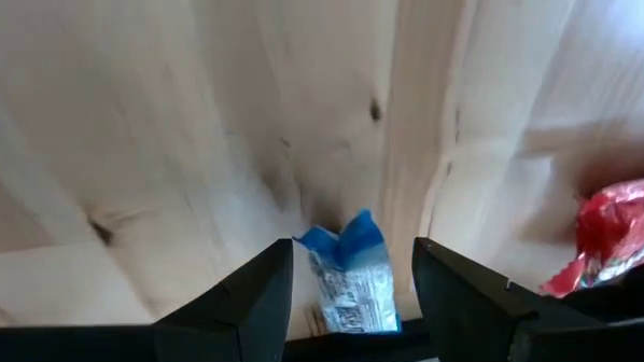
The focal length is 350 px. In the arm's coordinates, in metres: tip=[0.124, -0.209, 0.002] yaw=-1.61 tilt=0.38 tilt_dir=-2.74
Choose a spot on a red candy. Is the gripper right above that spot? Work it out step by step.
Red candy: at (617, 232)
Where the gripper would land: (356, 246)
Gap right in the image ≈ 0.098 m
Gap up in the image ≈ -0.008 m (as if seen from straight overhead; perspective puts the point's pixel above the landing spot)
Image right, in the arm's axes = (cos(yaw), sin(yaw)) = (cos(-1.61), sin(-1.61)) = (-0.039, -0.999)
Image up, in the arm's axes = (-sin(yaw), cos(yaw)) = (0.999, -0.039)
Move = gap right * image right + gap up * image up = 0.098 * (-0.039, -0.999) + (-0.008) * (0.999, -0.039) = (-0.012, -0.098) m
New position = tip + move = (0.124, -0.209) + (-0.012, -0.098) = (0.112, -0.307) m
Distance to move = sqrt((-0.012)^2 + (-0.098)^2) = 0.099 m
Lined up (within 0.02 m)? 0.099 >= 0.02, so no
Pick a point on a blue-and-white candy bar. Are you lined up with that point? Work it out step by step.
Blue-and-white candy bar: at (348, 276)
Where the gripper would land: (356, 246)
Gap right in the image ≈ -0.003 m
Gap up in the image ≈ -0.011 m
Image right, in the arm's axes = (cos(yaw), sin(yaw)) = (cos(-1.61), sin(-1.61)) = (-0.039, -0.999)
Image up, in the arm's axes = (-sin(yaw), cos(yaw)) = (0.999, -0.039)
Move = gap right * image right + gap up * image up = -0.003 * (-0.039, -0.999) + (-0.011) * (0.999, -0.039) = (-0.011, 0.003) m
New position = tip + move = (0.124, -0.209) + (-0.011, 0.003) = (0.113, -0.206) m
Distance to move = sqrt((-0.011)^2 + 0.003^2) = 0.011 m
Lined up (within 0.02 m)? 0.011 < 0.02, so yes
